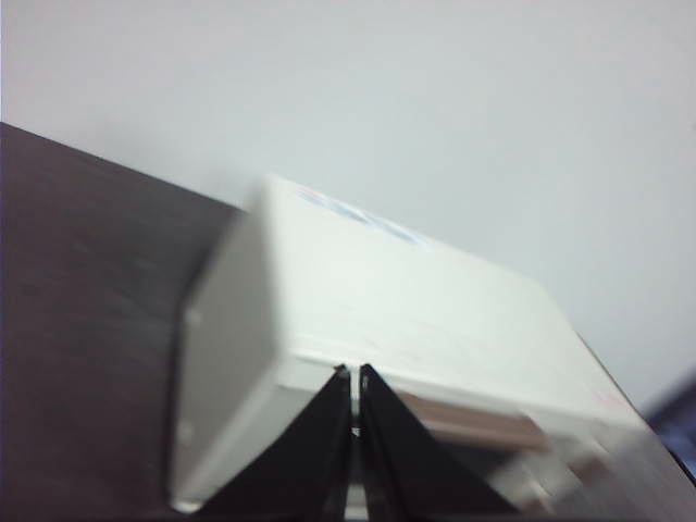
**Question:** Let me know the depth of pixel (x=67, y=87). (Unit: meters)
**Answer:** About 0.610 meters from the camera.

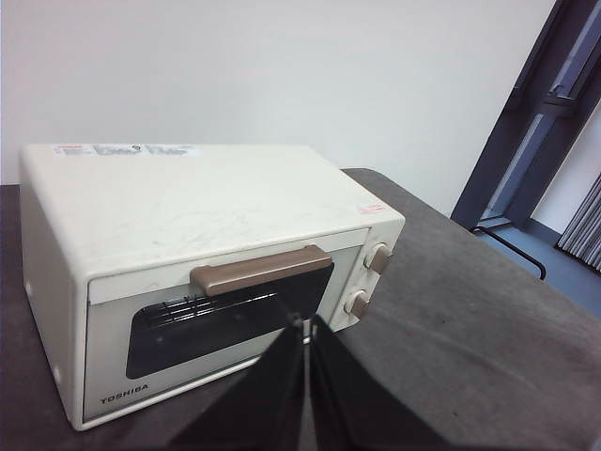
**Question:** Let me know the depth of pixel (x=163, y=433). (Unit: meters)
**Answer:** About 0.417 meters from the camera.

